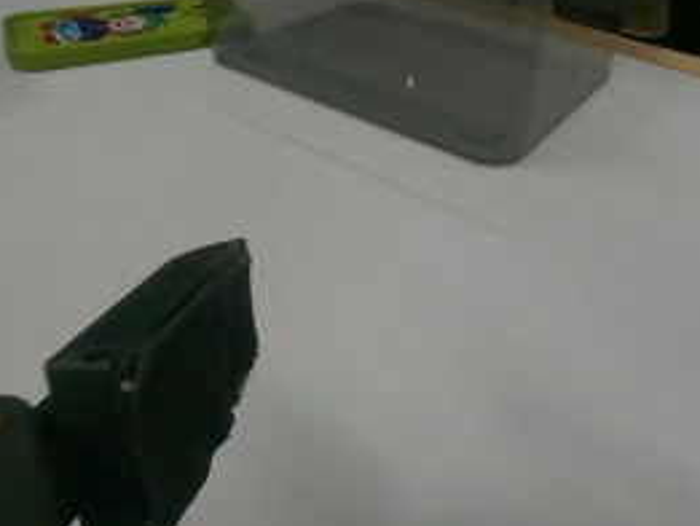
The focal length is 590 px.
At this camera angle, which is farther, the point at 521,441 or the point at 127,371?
the point at 521,441

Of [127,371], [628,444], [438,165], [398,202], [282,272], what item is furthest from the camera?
[438,165]

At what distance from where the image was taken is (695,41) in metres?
1.483

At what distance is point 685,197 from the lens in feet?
0.876

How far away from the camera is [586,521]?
0.156 m

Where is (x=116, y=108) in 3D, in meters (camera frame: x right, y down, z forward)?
(-0.129, -0.087, 0.342)

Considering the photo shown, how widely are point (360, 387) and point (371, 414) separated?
0.011m

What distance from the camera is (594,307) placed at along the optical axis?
0.215m

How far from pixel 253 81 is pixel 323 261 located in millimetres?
175

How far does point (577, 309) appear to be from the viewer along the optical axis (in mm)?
214

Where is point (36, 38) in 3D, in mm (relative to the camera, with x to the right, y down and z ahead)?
(-197, -143, 393)

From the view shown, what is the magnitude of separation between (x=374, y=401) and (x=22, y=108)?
10.85 inches

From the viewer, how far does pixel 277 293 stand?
228 mm

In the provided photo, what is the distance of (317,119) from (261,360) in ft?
0.564

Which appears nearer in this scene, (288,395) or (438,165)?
(288,395)

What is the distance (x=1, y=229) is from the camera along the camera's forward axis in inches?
10.35

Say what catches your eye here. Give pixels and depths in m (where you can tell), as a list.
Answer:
- clear grey plastic box [427,33]
- cartoon clown [108,30]: 0.404 m

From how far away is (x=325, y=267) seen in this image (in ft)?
0.780
